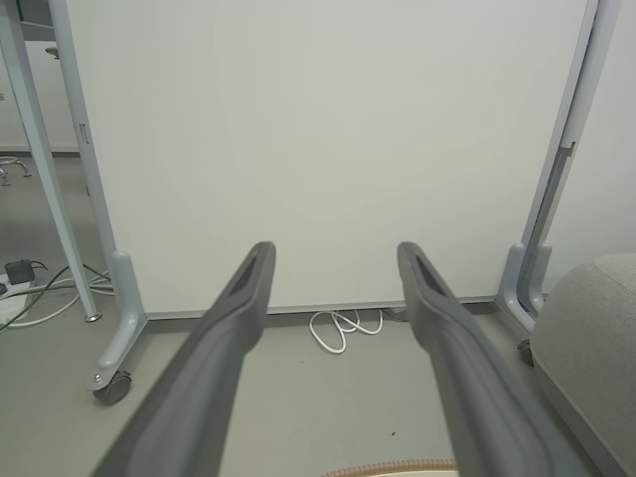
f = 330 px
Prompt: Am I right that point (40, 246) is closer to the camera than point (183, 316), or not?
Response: No

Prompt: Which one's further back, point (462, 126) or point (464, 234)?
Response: point (464, 234)

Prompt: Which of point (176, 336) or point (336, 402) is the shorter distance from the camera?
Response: point (336, 402)

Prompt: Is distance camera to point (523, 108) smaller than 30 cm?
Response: No

